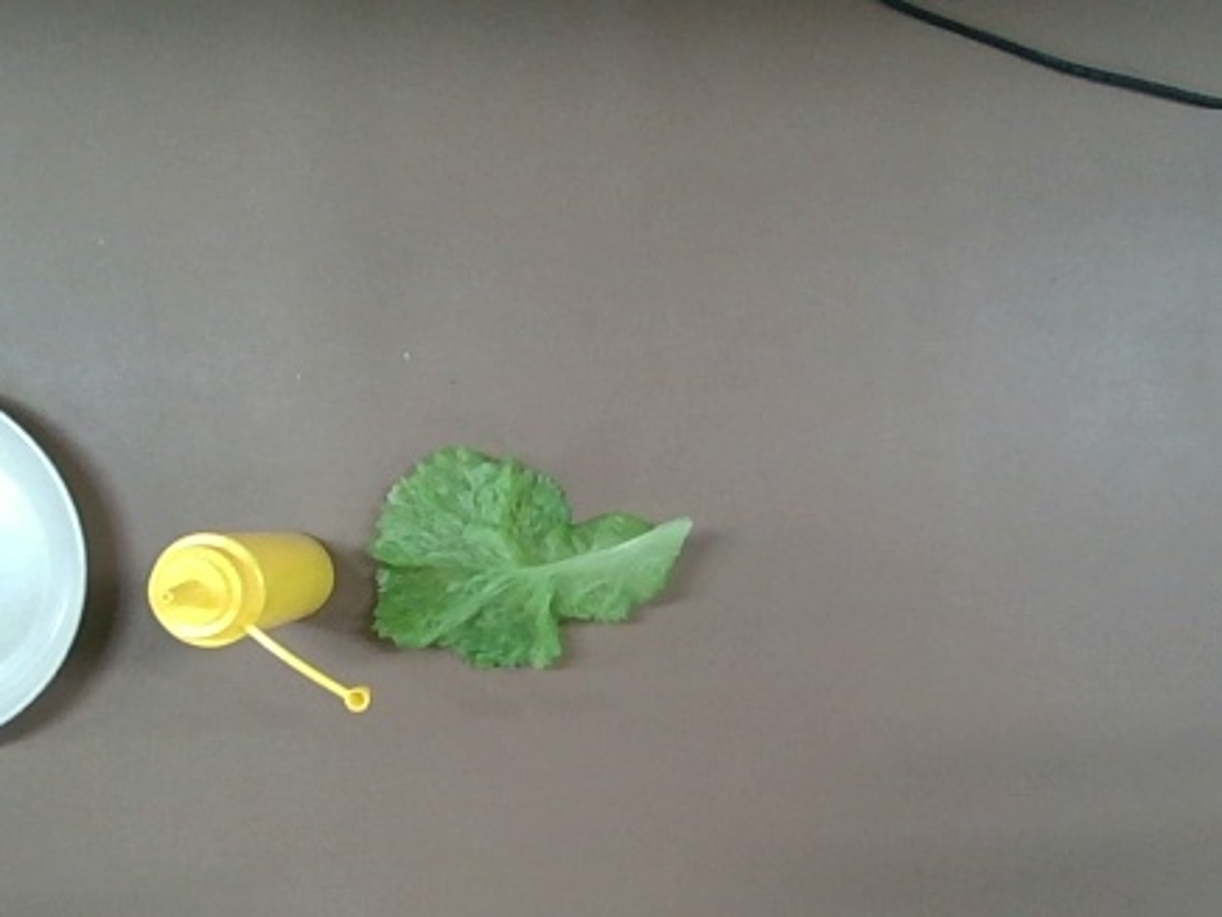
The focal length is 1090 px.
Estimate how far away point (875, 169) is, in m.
0.585
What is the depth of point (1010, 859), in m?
0.622
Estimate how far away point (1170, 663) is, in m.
0.616
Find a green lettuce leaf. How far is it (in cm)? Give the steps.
Position in the image: (489, 562)
Edges: (379, 527), (631, 612)
Apparent size = sqrt((631 - 379)^2 + (612 - 527)^2) = 266 px
Physical size: about 14.2 cm
Distance = focal length * physical size / apparent size = 1090 * 14.2 / 266 = 58.2 cm
